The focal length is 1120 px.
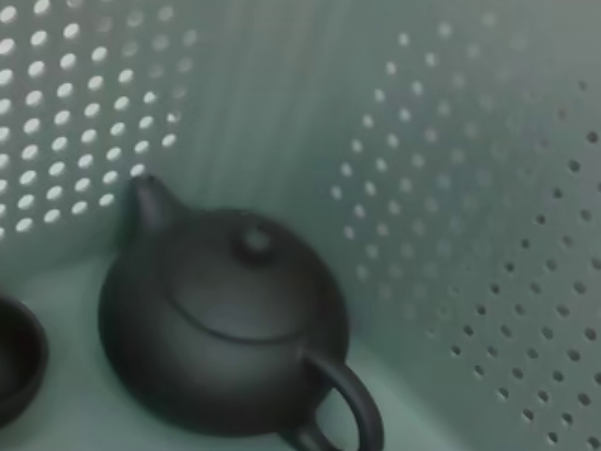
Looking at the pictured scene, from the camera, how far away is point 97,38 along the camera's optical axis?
1.065 feet

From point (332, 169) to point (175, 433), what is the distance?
0.334 ft

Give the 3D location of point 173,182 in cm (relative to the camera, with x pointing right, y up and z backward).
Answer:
(-4.3, 1.5, -38.4)

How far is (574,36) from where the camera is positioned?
30.3 cm

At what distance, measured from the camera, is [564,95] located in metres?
0.310

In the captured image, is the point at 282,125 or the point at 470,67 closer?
the point at 470,67

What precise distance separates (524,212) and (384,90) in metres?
0.058

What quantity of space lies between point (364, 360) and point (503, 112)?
4.45 inches

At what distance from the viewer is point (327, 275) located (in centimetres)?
36.7

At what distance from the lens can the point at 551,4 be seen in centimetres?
30.4

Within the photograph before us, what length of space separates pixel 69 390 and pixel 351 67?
0.136m

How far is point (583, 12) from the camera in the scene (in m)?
0.299

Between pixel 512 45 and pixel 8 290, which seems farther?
pixel 8 290

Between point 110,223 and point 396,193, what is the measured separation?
0.098m

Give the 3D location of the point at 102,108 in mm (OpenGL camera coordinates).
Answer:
(-60, 36, -344)

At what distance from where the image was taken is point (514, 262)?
13.41 inches

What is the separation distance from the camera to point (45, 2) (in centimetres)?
30.8

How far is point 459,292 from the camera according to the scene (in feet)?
1.180

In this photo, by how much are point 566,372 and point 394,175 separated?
0.080 meters

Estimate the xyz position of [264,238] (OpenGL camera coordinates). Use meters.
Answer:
(-0.011, -0.004, -0.346)
